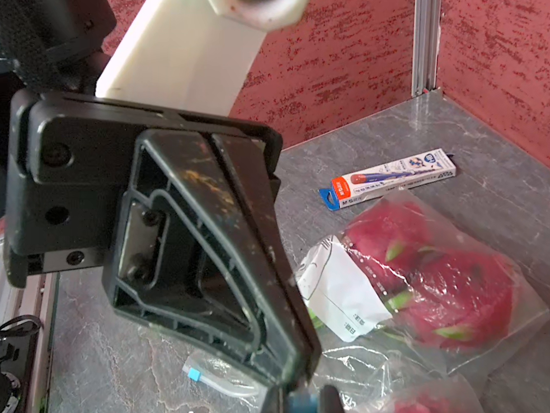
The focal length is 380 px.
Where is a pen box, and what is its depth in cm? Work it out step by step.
Position in the image: (391, 176)
Edges: (322, 197), (452, 160)
Size in the image = sqrt((452 - 322)**2 + (197 - 160)**2) = 135 px
Real size ~ 20.4 cm
Depth = focal length * real size / size in the image = 380 * 20.4 / 135 = 57.4 cm
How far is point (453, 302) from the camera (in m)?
0.342
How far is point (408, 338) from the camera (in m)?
0.399
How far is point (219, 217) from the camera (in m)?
0.110
